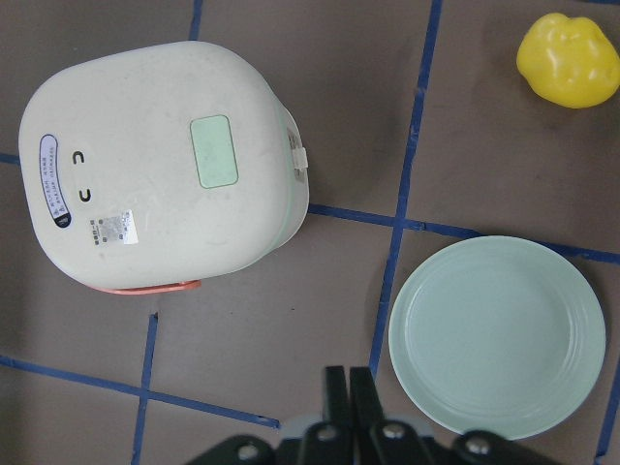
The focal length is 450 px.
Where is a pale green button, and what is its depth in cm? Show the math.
Position in the image: (211, 139)
Endpoints: (208, 117), (220, 186)
Span in pixels = √((220 - 208)² + (186 - 117)²) = 70 px
Actual span ≈ 4.4 cm
Distance from the camera = focal length × actual span / span in pixels = 450 × 4.4 / 70 = 28.3 cm
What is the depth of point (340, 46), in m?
0.458
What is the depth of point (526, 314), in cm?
44.3
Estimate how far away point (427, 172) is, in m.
0.454
